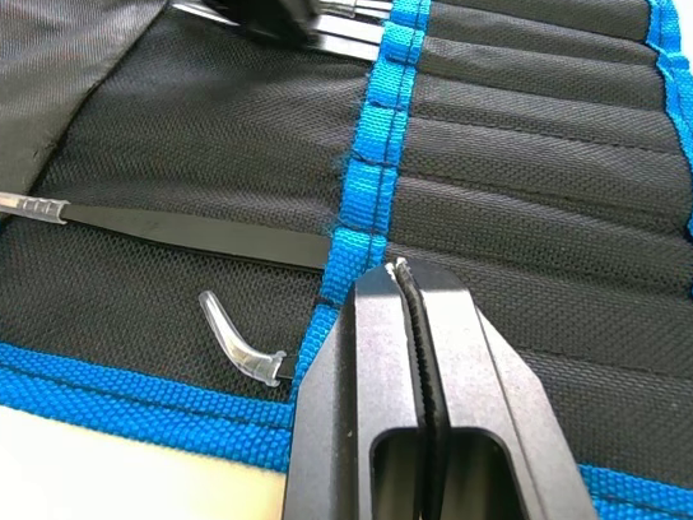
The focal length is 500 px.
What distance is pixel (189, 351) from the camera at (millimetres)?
102 mm
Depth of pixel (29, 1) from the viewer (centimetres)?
15.4 cm
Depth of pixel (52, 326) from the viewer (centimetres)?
10.4 cm
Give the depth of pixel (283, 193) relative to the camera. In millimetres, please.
123 mm
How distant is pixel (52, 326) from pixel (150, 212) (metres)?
0.032 m
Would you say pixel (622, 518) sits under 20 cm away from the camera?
yes
